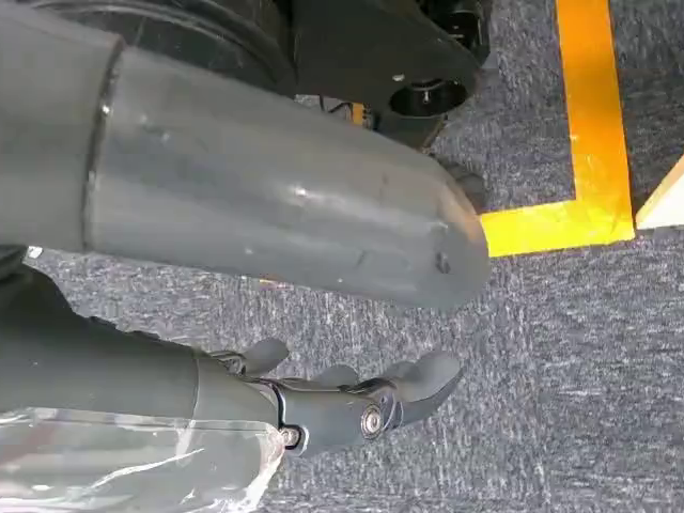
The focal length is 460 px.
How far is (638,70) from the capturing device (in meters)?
0.583

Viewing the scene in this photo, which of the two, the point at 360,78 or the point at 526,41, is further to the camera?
the point at 526,41

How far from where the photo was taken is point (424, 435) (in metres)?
0.615

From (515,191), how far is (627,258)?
6.13 inches

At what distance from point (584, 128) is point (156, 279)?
69.8 cm

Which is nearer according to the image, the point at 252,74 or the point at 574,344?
the point at 252,74

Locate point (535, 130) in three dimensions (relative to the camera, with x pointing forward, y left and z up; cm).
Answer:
(61.7, -25.8, 16.7)

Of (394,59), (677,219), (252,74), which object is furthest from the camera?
(677,219)

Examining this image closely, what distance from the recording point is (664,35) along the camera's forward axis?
1.896 feet

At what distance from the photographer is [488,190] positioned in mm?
629

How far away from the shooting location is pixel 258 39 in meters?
0.153

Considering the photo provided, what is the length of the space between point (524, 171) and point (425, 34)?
0.441 metres

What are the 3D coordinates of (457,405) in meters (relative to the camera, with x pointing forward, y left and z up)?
(0.606, -0.152, -0.196)

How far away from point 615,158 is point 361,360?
1.386ft

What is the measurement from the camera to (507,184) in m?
0.621

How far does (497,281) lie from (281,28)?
510mm

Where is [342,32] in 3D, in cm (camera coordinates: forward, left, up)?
(21.5, 0.0, 10.4)

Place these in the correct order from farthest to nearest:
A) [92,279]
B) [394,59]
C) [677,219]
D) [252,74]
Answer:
[92,279] → [677,219] → [394,59] → [252,74]

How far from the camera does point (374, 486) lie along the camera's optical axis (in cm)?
62.8

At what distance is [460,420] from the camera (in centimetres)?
60.2

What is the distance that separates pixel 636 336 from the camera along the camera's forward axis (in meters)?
0.543

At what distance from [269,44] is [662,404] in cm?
58.8

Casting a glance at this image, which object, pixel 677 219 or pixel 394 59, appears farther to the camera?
pixel 677 219
